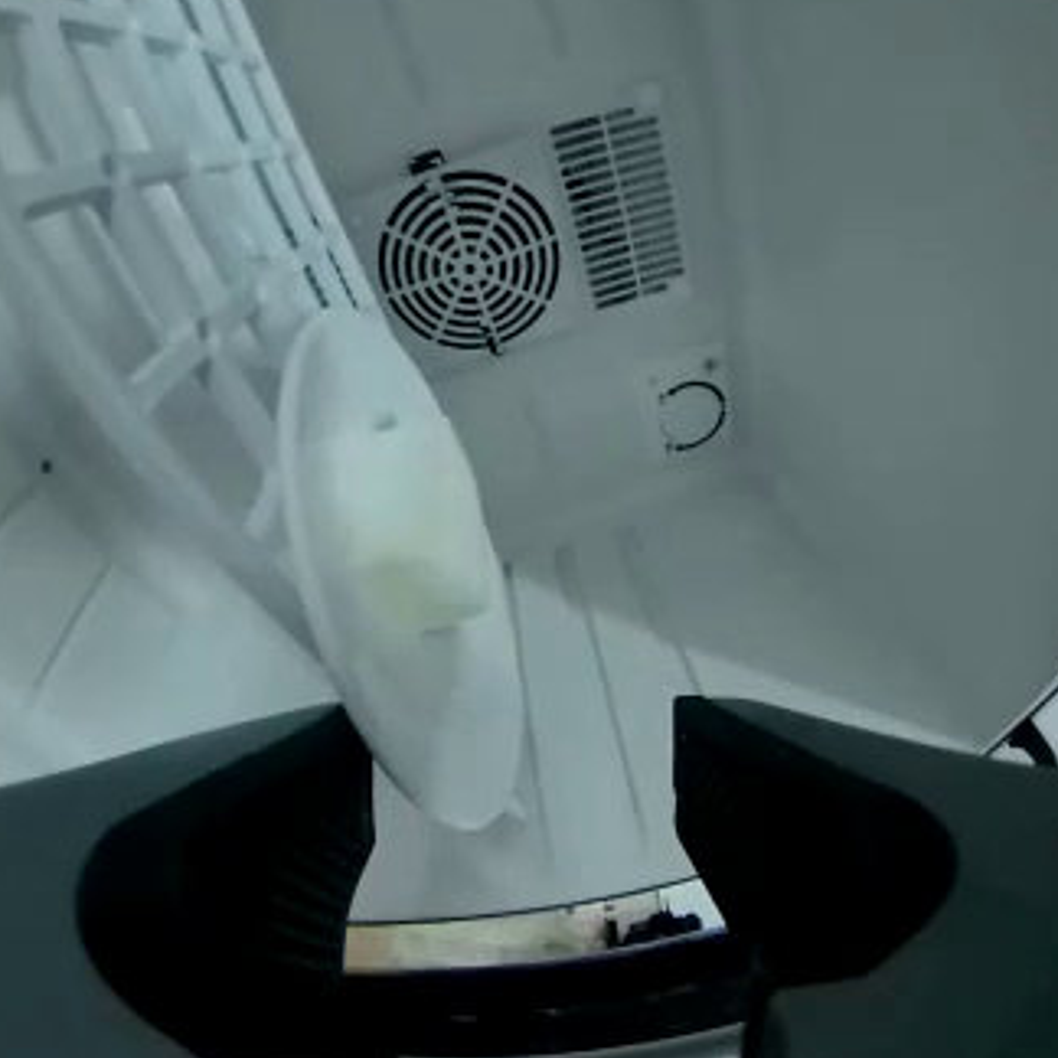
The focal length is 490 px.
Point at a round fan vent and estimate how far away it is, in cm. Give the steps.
Location: (471, 249)
Edges: (384, 231), (558, 288)
Span in the image = sqrt((558 - 384)**2 + (288 - 231)**2) = 183 px
Actual span ~ 9.2 cm
Depth = focal length * actual span / span in the image = 490 * 9.2 / 183 = 24.6 cm
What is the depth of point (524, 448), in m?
0.299
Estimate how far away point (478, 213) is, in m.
0.222
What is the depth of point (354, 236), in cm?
22.0
